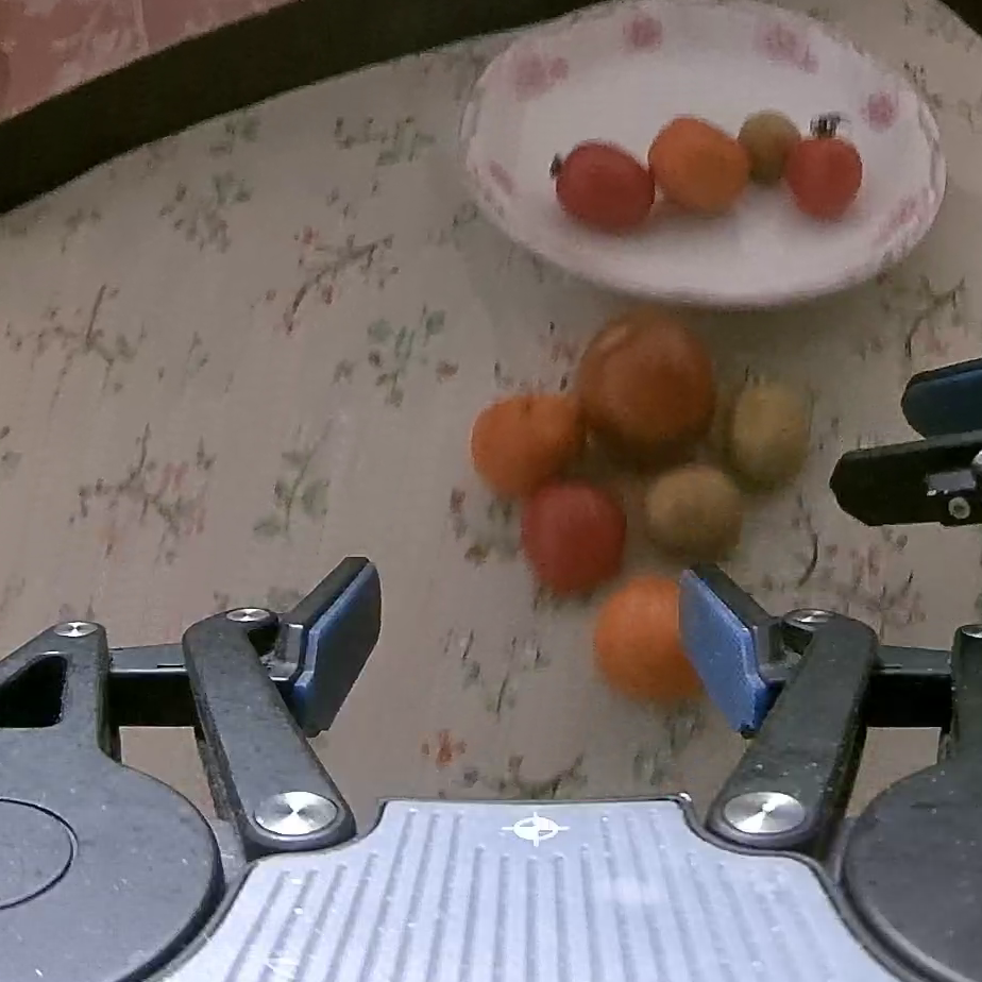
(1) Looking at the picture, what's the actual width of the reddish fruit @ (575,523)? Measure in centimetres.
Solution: Maybe 2.8cm.
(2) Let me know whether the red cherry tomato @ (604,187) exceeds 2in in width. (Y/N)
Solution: N
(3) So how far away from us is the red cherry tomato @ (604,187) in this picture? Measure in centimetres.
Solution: About 27.0cm from the camera.
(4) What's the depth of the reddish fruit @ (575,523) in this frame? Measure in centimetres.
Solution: The depth is 20.8cm.
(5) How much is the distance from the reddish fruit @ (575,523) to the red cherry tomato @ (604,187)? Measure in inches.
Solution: Around 4.9in.
